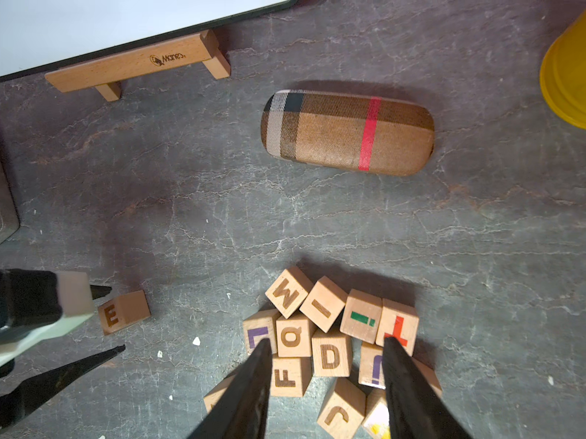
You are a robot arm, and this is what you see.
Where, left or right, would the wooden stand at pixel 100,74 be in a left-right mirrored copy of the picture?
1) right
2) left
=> 1) right
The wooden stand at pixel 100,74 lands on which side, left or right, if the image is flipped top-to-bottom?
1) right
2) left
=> 2) left
